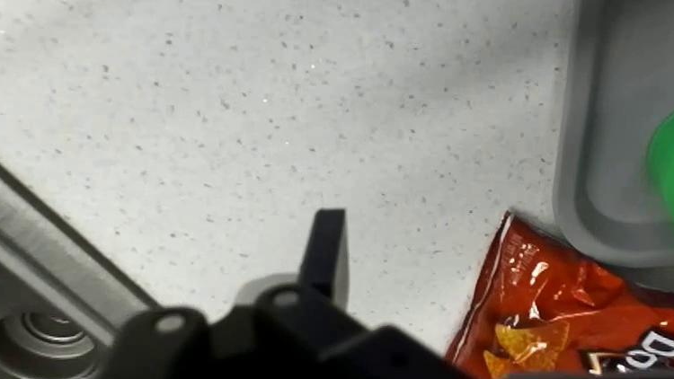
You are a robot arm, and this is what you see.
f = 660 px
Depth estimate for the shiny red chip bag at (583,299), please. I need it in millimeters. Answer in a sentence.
I'd estimate 330 millimeters.
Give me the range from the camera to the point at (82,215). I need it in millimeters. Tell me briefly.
About 344 millimeters.
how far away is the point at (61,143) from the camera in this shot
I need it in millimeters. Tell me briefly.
318 millimeters from the camera.
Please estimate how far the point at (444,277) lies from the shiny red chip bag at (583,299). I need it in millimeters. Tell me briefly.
Around 78 millimeters, point to point.
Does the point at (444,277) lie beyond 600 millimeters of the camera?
Nope
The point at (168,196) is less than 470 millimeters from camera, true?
Yep
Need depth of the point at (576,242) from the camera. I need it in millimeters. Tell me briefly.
Looks like 336 millimeters.
